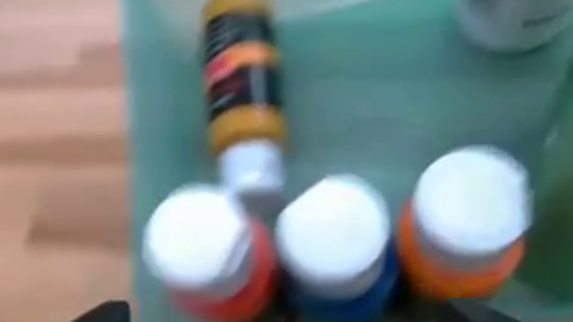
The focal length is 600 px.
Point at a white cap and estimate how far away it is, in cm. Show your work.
Location: (334, 220)
Endpoints: (296, 279), (380, 195)
Apparent size = √((380 - 296)² + (279 - 195)²) = 119 px
Physical size ≈ 2.9 cm
Distance from the camera = focal length × physical size / apparent size = 600 × 2.9 / 119 = 14.6 cm
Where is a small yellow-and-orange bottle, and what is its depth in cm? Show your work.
Location: (240, 55)
Endpoints: (208, 105), (278, 100)
Apparent size = √((278 - 208)² + (105 - 100)²) = 70 px
Physical size ≈ 2.9 cm
Distance from the camera = focal length × physical size / apparent size = 600 × 2.9 / 70 = 24.9 cm
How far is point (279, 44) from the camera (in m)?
0.291
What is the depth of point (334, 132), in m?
0.268
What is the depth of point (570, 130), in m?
0.152
